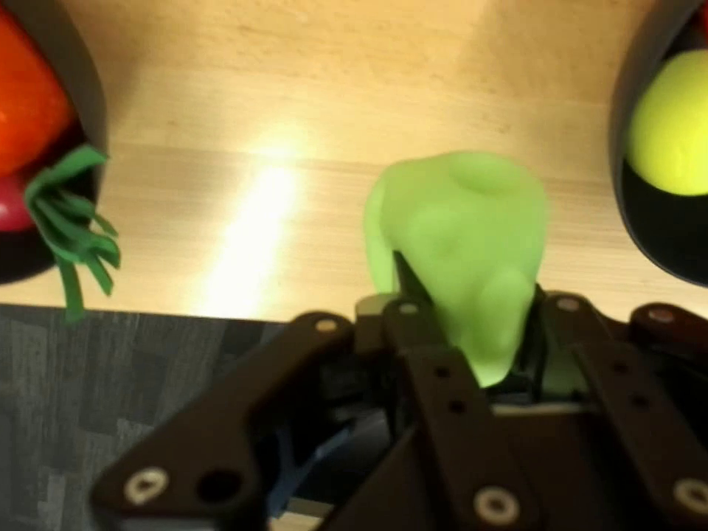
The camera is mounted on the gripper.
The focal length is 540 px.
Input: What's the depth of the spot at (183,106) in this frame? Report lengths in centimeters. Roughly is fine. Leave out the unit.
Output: 28
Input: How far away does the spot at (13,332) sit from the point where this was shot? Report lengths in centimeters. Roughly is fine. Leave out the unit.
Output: 166
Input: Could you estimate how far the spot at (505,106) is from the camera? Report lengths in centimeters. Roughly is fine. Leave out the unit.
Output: 26
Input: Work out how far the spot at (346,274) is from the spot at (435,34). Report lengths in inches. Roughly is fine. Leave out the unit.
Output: 6
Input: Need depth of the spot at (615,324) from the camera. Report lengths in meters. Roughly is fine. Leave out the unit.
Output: 0.13
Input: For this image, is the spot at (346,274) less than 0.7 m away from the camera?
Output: Yes.
